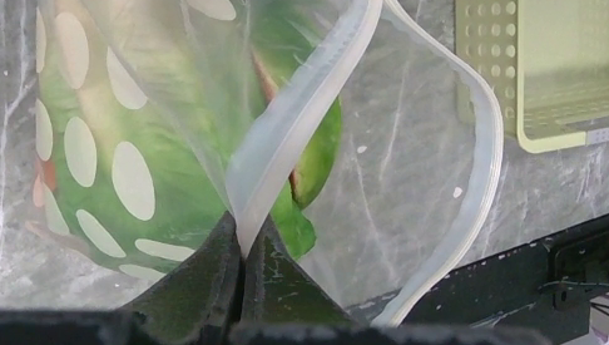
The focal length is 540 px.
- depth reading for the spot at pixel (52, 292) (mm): 374
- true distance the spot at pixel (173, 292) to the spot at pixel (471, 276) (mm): 471
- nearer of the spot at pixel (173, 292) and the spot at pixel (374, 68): spot at pixel (173, 292)
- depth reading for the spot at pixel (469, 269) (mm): 514
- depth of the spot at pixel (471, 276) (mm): 517
